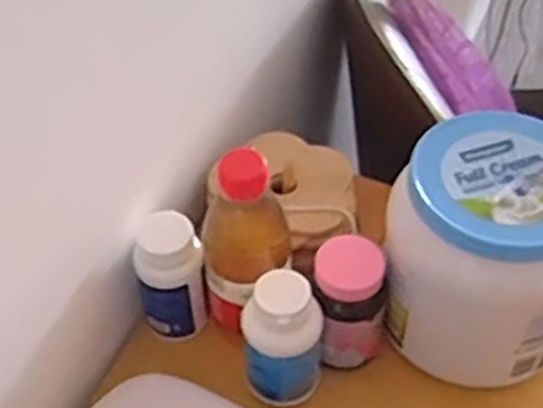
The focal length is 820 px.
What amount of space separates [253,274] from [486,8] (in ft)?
5.28

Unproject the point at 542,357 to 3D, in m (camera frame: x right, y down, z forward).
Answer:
(0.189, 0.107, 0.576)

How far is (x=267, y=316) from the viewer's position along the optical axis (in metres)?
0.53

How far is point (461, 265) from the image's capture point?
0.52 meters

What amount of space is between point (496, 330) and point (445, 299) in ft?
0.13

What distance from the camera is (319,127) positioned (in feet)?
3.19

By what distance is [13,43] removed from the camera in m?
1.19

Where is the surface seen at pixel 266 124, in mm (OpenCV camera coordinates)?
(-6, -98, 1009)

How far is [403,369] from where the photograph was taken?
615 millimetres

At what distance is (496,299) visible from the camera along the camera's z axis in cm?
52.8

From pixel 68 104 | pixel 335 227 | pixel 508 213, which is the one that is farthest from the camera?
pixel 68 104

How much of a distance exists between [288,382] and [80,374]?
15.4 centimetres

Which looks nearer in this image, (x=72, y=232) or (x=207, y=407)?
(x=207, y=407)

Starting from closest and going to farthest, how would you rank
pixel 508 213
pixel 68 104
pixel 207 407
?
pixel 508 213
pixel 207 407
pixel 68 104

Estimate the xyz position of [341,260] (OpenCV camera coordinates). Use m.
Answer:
(0.048, 0.038, 0.566)

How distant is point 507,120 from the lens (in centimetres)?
57.1

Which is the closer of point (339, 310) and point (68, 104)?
point (339, 310)

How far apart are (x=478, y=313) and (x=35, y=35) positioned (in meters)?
0.86

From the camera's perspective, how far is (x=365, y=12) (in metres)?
0.78

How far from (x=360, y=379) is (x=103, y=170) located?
0.73 m

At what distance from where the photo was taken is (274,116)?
99.9 centimetres

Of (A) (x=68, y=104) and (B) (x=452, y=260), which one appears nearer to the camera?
(B) (x=452, y=260)

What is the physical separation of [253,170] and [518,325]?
20.1cm
